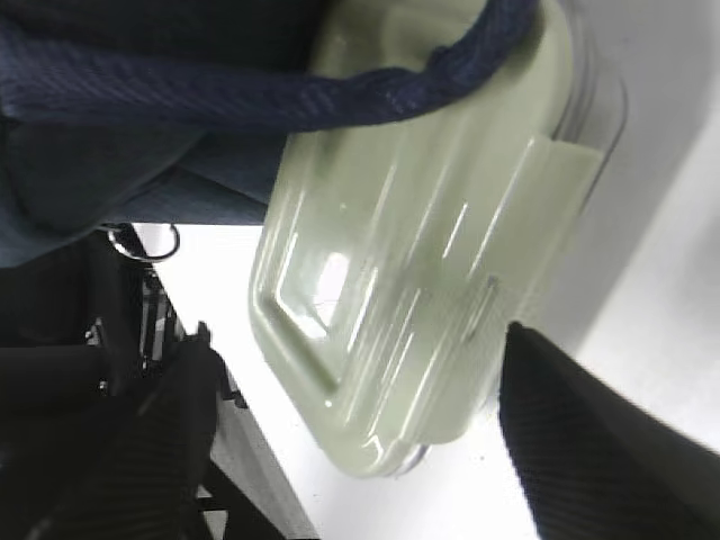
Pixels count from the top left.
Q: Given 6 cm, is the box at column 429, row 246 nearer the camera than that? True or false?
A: false
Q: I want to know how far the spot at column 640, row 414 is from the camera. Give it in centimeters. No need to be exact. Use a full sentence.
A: The distance between the lens and the spot at column 640, row 414 is 8 cm.
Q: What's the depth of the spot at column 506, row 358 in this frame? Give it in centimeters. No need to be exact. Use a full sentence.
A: Along the camera's viewing axis, the spot at column 506, row 358 is 12 cm out.
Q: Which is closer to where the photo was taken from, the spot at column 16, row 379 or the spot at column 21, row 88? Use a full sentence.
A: Comparing how far the spot at column 16, row 379 and the spot at column 21, row 88 are from the camera, the nearer is the spot at column 21, row 88.
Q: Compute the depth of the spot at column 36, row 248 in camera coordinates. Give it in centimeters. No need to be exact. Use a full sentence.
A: The range from the camera to the spot at column 36, row 248 is 15 cm.
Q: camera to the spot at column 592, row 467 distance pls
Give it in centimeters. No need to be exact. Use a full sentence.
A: Along the camera's viewing axis, the spot at column 592, row 467 is 8 cm out.
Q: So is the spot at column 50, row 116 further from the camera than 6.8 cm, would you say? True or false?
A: true
